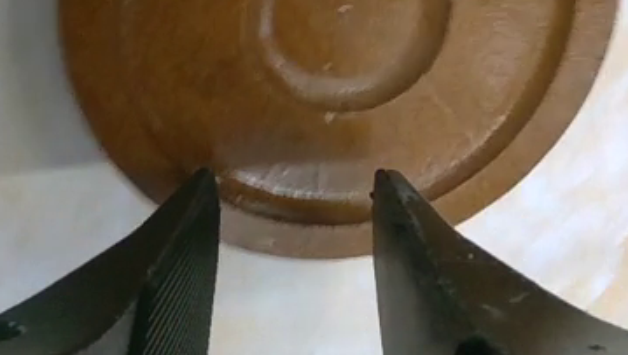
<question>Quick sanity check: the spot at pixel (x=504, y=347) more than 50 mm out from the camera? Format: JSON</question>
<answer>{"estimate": true}</answer>
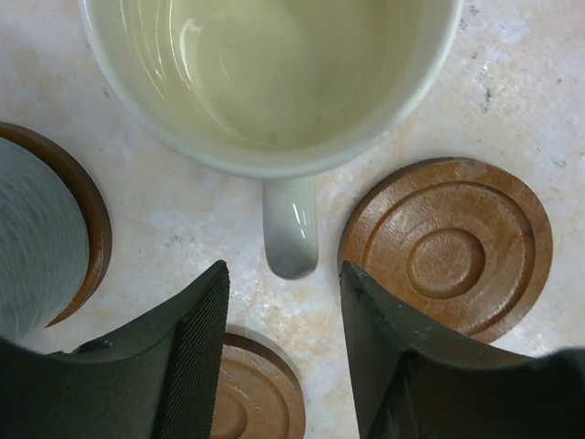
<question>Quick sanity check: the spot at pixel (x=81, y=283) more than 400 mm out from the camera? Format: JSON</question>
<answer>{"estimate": false}</answer>
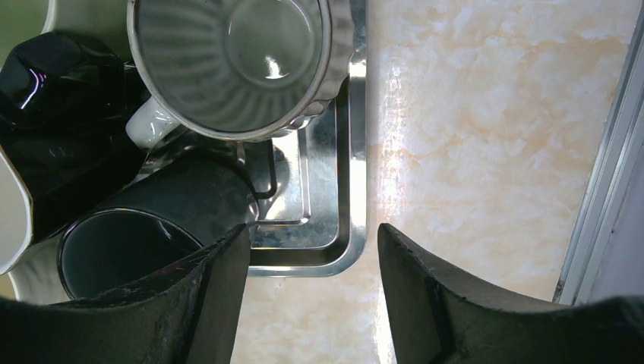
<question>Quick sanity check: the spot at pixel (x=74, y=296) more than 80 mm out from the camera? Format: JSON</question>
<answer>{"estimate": true}</answer>
